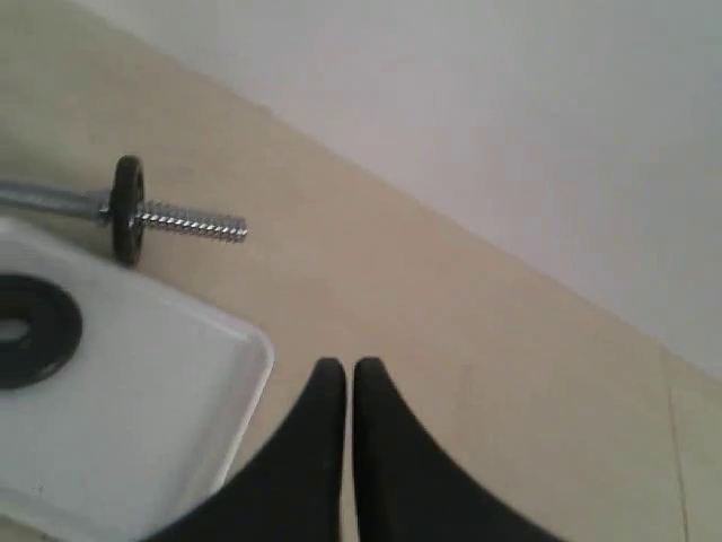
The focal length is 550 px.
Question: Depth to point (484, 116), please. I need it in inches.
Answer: 23.9 inches

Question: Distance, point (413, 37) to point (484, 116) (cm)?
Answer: 11.3 centimeters

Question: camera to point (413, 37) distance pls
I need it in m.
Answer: 0.584 meters

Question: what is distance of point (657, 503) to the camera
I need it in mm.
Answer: 534 millimeters

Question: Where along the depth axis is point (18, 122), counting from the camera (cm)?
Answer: 53.6 centimeters

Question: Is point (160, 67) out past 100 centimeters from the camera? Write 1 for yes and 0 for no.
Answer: 0

